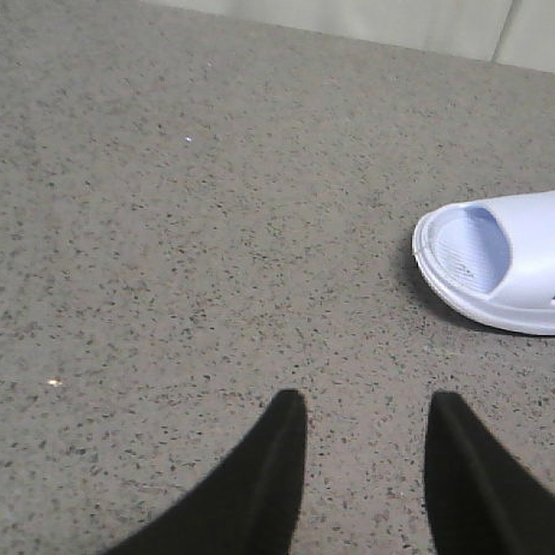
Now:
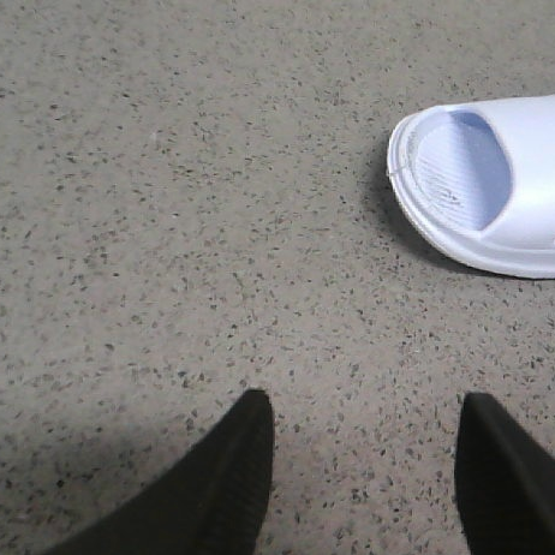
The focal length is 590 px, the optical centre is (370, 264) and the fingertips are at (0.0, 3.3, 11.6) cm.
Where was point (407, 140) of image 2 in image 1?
[427, 228]
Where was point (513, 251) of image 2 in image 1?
[517, 310]
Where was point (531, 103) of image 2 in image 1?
[527, 198]
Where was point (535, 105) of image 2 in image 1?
[530, 199]
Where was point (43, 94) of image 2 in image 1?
[162, 206]
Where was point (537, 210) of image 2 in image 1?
[533, 276]
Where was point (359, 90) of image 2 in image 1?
[393, 196]
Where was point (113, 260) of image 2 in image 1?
[210, 318]
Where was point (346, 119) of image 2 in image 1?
[382, 217]
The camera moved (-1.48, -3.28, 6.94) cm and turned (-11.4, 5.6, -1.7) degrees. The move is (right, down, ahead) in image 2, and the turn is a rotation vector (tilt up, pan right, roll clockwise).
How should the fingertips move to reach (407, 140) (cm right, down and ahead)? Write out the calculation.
In image 1: (427, 228)
Lens distortion: small
With the camera's turn undone = (427, 228) rotated by (11.4, -5.6, 1.7) degrees = (373, 108)
Parallax in x = 373 - 407 = -34 px
Pixels from centre = 373 - 370 = 3 px
Depth = (focal length * move right - pixels from centre * move ahead) / parallax = (590 * (-1.48) - 3 * 6.94) / (-34) = (-873.2 - 20.82) / (-34) = -894.02 / (-34) = 26.3 cm
Right of the camera = (x - centre x) * depth / focal length = (407 - 370) * 26.3 / 590 = 1.6 cm
Down from the camera = (y - centre y) * depth / focal length = (140 - 264) * 26.3 / 590 = -5.5 cm
Offset = (right, down, depth) - fingertips = (1.6, -5.5, 26.3) - (0.0, 3.3, 11.6) = (1.6, -8.8, 14.7) cm
Would the fingertips close on that exact spot? no
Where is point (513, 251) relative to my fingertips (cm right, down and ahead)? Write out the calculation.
In image 1: (517, 310)
Lens distortion: small
With the camera's turn undone = (517, 310) rotated by (11.4, -5.6, 1.7) degrees = (458, 196)
Parallax in x = 458 - 513 = -55 px
Pixels from centre = 458 - 370 = 88 px
Depth = (focal length * move right - pixels from centre * move ahead) / parallax = (590 * (-1.48) - 88 * 6.94) / (-55) = (-873.2 - 610.72) / (-55) = -1483.92 / (-55) = 27.0 cm
Right of the camera = (x - centre x) * depth / focal length = (513 - 370) * 27.0 / 590 = 6.5 cm
Down from the camera = (y - centre y) * depth / focal length = (251 - 264) * 27.0 / 590 = -0.6 cm
Offset = (right, down, depth) - fingertips = (6.5, -0.6, 27.0) - (0.0, 3.3, 11.6) = (6.5, -3.9, 15.4) cm
Would the fingertips close on that exact spot? no
